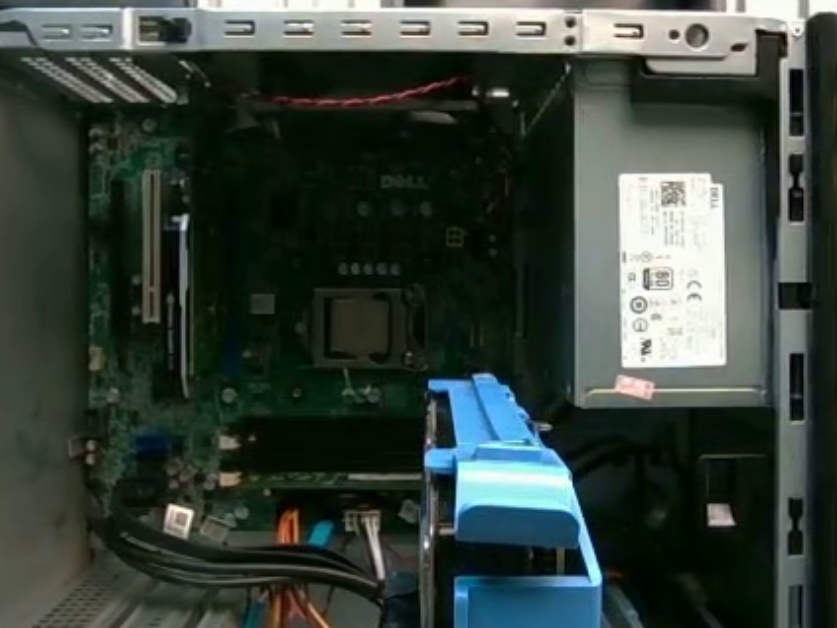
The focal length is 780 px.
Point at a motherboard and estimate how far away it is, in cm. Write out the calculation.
Pixel: (295, 267)
Endpoints: (90, 305), (514, 302)
Span in pixels = √((514 - 90)² + (305 - 302)²) = 424 px
True span ≈ 24.2 cm
Distance = focal length · true span / span in pixels = 780 · 24.2 / 424 = 44.5 cm
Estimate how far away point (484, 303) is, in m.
0.45
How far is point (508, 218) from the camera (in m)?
0.45
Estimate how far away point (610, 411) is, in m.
0.46
